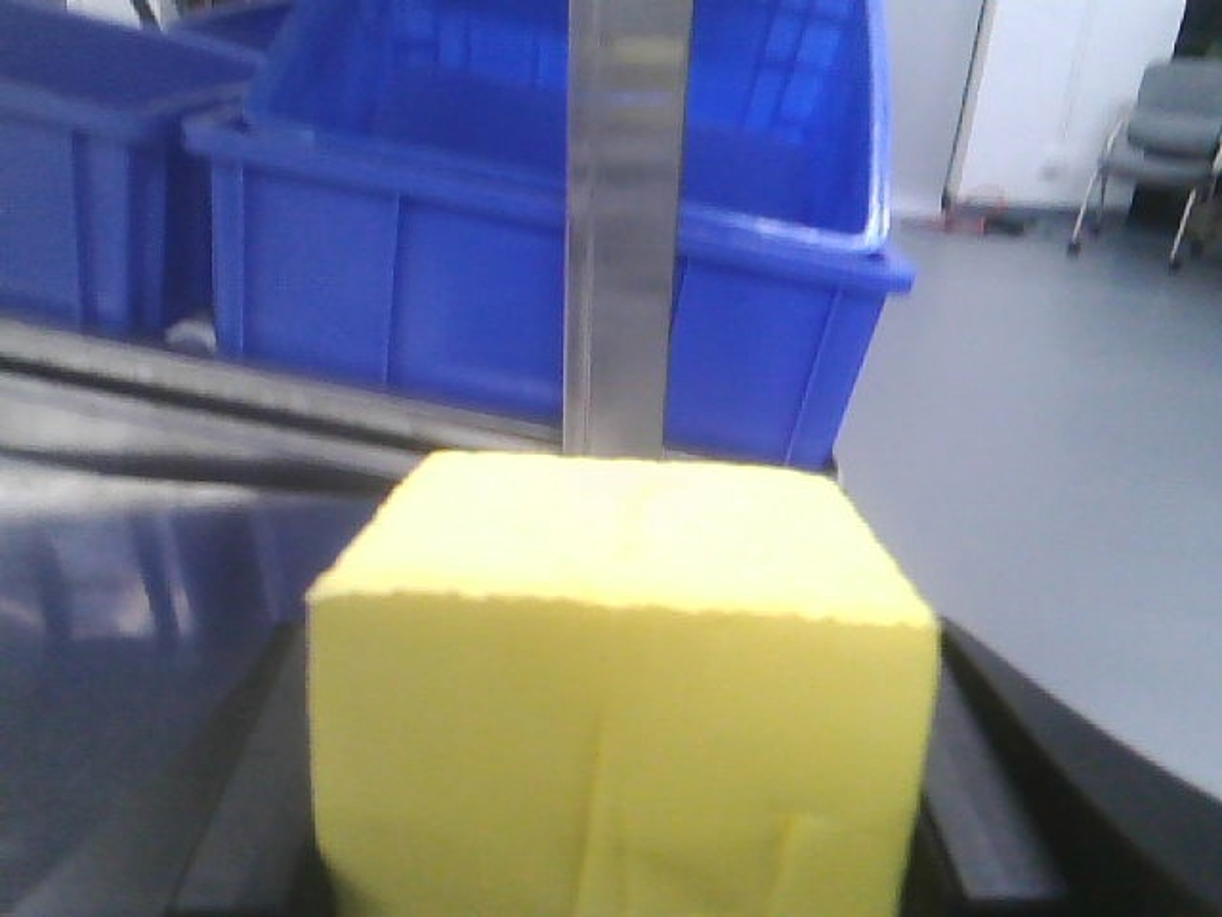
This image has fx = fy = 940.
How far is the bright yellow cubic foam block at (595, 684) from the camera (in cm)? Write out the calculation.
Physical size ≈ 5.0 cm
Opposite edges: (310, 684), (934, 684)
Apparent size = 934 − 310 = 624 px
Depth = focal length × physical size ÷ apparent size = 940 × 5.0 ÷ 624 = 7.5 cm
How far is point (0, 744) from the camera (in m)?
0.395
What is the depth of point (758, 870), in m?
0.080
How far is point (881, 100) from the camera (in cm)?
68.5
